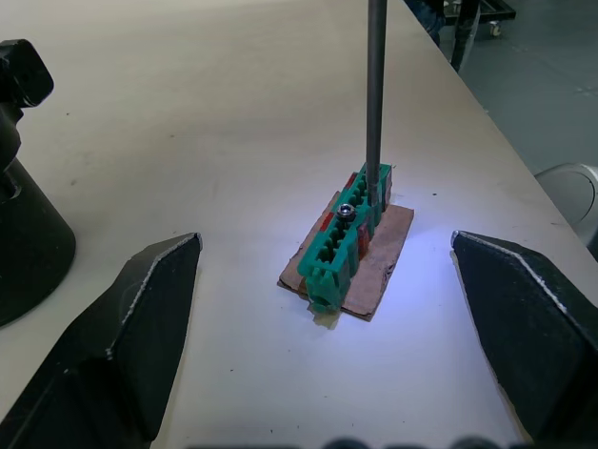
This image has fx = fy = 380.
Input: What's the distance between the brown card @ (374, 267) and the point at (359, 185), in centimeters?
Output: Just about 2.4 centimeters.
Input: From where this photo was taken, how far away is the point at (212, 181), in centimeters?
Output: 13.9 centimeters.
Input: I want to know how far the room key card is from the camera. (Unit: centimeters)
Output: I'd need a view that shows the room key card, and this one doesn't.
Input: closest to cam between the point at (454, 213) and the point at (527, 316)?
Output: The point at (527, 316), it seems.
